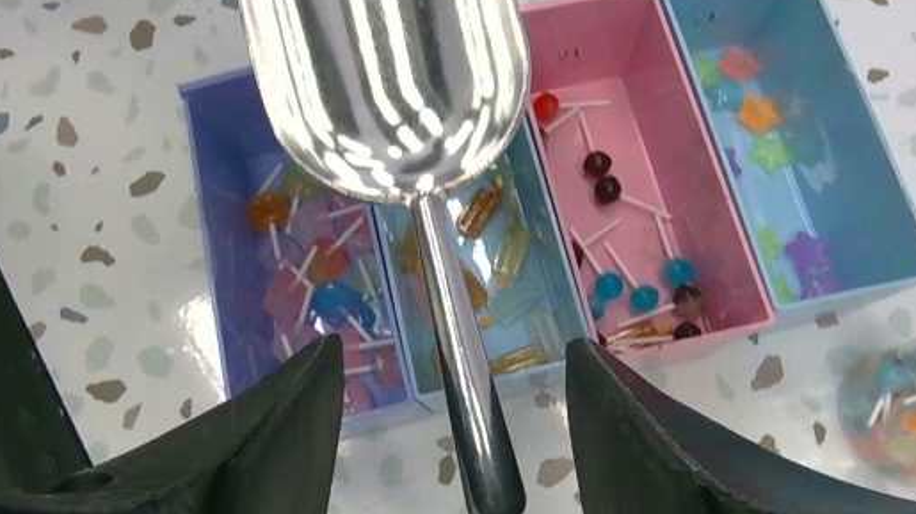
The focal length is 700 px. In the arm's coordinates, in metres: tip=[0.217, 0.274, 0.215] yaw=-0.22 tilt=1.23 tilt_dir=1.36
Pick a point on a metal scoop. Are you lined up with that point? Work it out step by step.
Metal scoop: at (386, 41)
Where the gripper would land, going straight down: (474, 450)
Gap right in the picture ≈ -0.013 m
Gap up in the picture ≈ 0.065 m
Picture right, in the arm's axes = (cos(yaw), sin(yaw)) = (cos(-0.22), sin(-0.22)) = (0.976, -0.218)
Picture up, in the arm's axes = (-sin(yaw), cos(yaw)) = (0.218, 0.976)
Move = gap right × picture right + gap up × picture up = -0.013 × (0.976, -0.218) + 0.065 × (0.218, 0.976) = (0.001, 0.066) m
Goal = tip + move = (0.217, 0.274) + (0.001, 0.066) = (0.218, 0.340) m
Distance to move = √(0.001² + 0.066²) = 0.066 m
Lined up (within 0.02 m)? 0.066 ≥ 0.02, so no
